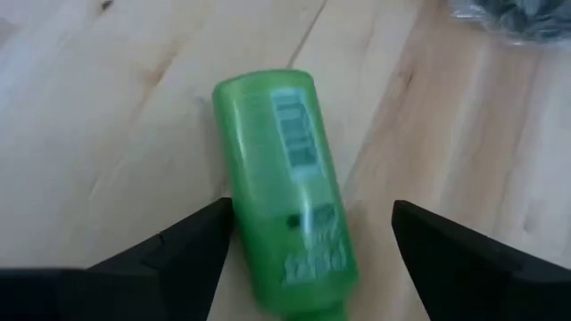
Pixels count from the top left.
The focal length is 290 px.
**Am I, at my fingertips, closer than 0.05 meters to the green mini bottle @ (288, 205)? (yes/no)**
yes

